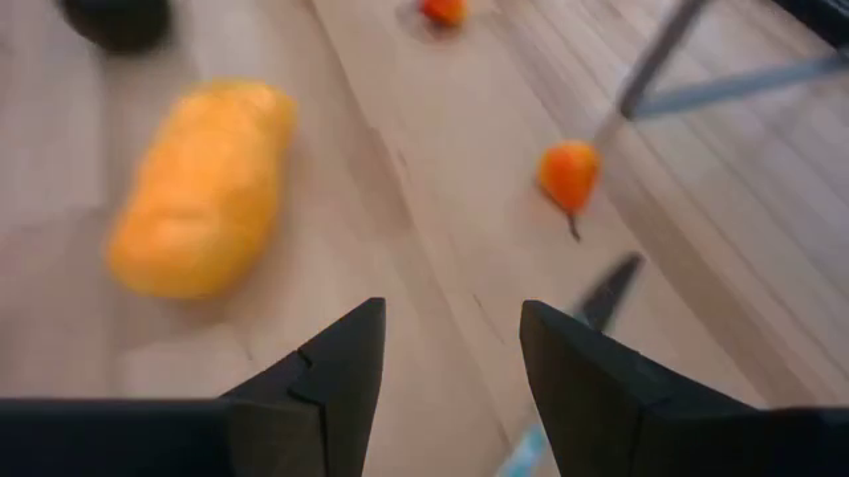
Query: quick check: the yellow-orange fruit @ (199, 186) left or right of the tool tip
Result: Left.
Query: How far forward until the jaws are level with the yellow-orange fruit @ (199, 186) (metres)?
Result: Approx. 0.060 m.
